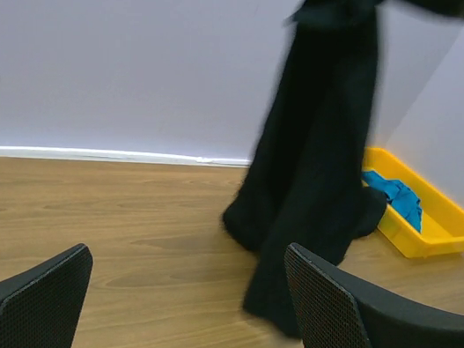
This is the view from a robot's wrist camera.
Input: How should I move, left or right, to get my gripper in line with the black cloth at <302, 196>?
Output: right
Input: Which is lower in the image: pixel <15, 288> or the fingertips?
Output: pixel <15, 288>
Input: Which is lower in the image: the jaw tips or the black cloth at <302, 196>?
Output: the jaw tips
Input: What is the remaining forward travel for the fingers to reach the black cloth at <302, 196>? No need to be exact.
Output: 21 cm
